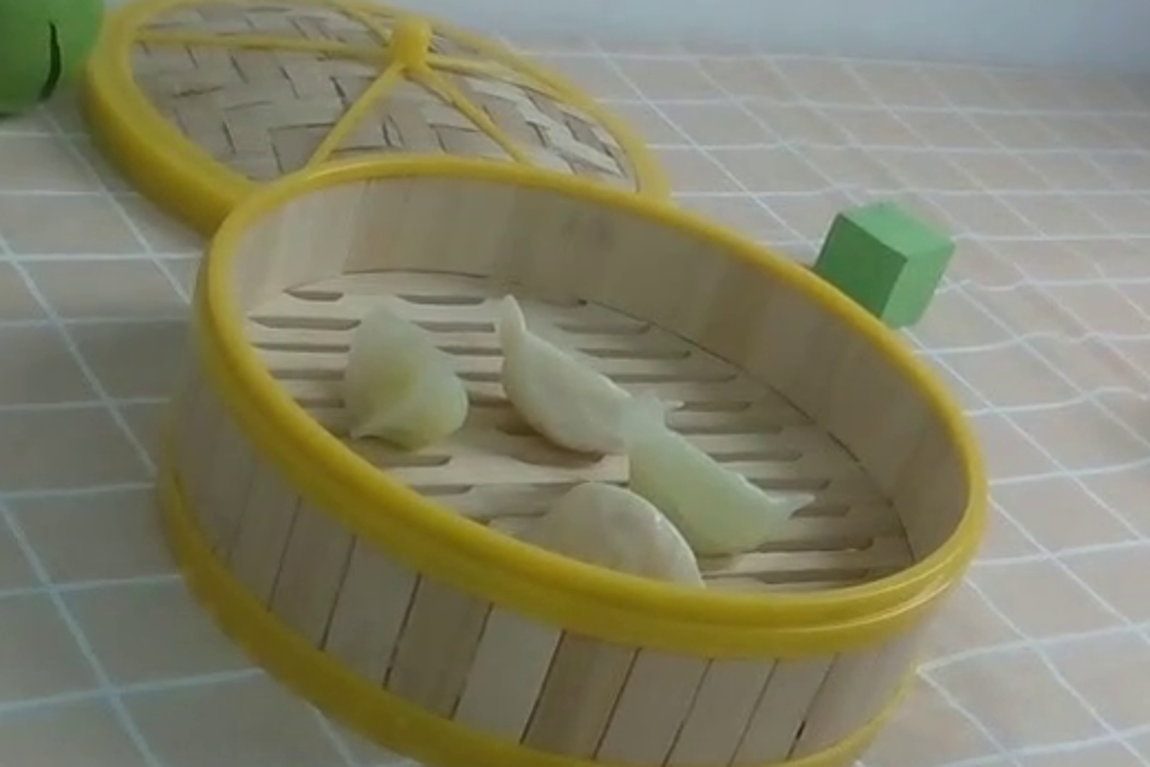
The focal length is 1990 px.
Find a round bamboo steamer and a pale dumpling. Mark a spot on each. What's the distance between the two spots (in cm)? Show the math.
Round bamboo steamer: at (604, 690), depth ≈ 47.5 cm
Pale dumpling: at (408, 404), depth ≈ 53.8 cm
Difference across the image ≈ 9.0 cm
Depth difference = 53.8 - 47.5 = 6.3 cm
Straight-line distance = √(difference across the image² + depth difference²) = √(9.0² + 6.3²) = 11.0 cm
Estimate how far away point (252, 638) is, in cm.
50.5
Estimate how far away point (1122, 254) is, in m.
0.936
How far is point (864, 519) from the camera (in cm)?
56.6
